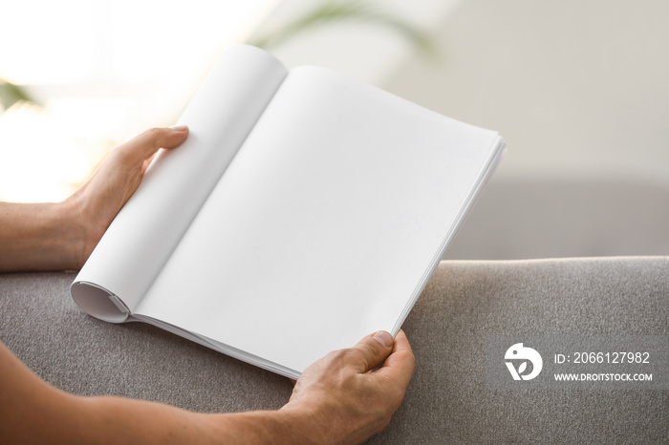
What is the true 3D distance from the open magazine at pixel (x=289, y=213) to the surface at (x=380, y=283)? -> ~3.7 inches
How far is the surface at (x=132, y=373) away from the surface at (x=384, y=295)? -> ~8.2 inches
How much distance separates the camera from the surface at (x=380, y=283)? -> ~26.5 inches
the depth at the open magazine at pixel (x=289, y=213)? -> ~27.6 inches
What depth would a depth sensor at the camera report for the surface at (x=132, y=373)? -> ~27.1 inches
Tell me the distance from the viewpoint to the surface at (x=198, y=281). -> ~26.5 inches
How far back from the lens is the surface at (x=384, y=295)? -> ~26.3 inches
